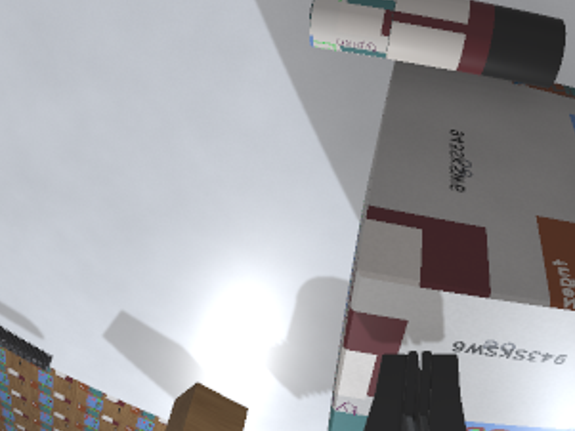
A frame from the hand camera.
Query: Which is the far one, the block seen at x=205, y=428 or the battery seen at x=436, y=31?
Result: The block.
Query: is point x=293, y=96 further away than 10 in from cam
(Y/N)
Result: N.
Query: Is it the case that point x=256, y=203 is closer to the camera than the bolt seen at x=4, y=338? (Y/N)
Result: Y.
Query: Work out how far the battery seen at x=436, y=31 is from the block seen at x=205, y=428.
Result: 10.1 in.
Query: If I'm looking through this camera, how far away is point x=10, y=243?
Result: 11.2 in.
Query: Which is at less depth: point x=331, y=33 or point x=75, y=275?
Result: Point x=331, y=33.
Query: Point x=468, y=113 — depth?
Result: 5.6 in.
